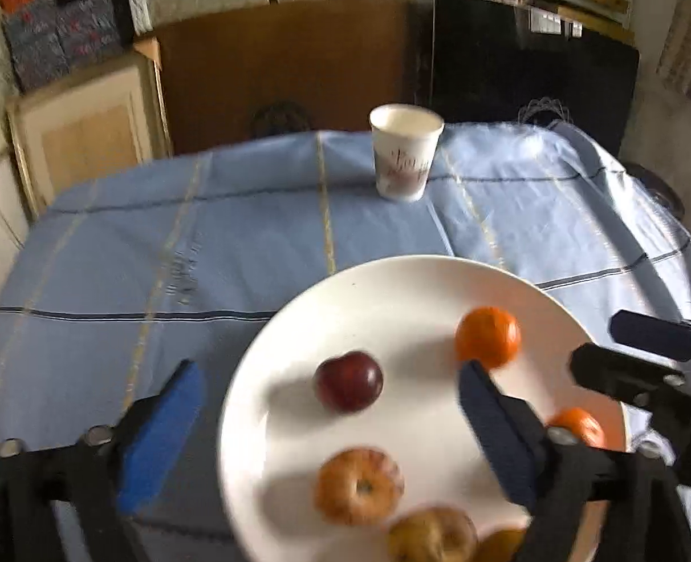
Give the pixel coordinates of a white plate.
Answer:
(392, 289)

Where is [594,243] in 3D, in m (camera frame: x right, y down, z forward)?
(0.284, -0.040, 0.323)

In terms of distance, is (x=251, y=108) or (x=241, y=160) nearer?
(x=241, y=160)

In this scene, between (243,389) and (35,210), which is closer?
(243,389)

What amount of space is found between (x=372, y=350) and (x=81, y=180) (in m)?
1.231

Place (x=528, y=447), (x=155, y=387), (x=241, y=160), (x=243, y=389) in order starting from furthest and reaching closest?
(x=241, y=160) > (x=155, y=387) > (x=243, y=389) > (x=528, y=447)

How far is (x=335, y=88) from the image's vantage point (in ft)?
3.340

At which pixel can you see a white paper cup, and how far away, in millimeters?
(403, 158), 315 millimeters

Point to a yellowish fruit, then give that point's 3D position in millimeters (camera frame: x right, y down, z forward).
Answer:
[431,542], at (41, 121, 126)

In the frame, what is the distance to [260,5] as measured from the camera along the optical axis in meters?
0.791

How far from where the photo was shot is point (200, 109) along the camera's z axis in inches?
38.39

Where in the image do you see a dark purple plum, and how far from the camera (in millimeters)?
[349, 381], 191 millimeters

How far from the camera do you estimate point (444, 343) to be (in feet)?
0.795

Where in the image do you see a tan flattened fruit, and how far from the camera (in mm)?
(358,486), 151 mm

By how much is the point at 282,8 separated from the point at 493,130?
2.613ft

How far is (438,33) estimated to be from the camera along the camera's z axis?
833 millimetres

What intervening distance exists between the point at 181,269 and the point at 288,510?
0.226m

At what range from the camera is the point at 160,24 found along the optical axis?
77.1 centimetres

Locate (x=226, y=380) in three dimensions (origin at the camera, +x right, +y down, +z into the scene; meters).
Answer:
(-0.082, 0.070, 0.228)

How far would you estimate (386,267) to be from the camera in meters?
0.252

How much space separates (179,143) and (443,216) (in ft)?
3.409

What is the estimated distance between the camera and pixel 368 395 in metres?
0.192

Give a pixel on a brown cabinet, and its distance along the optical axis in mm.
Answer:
(289,67), 943 mm
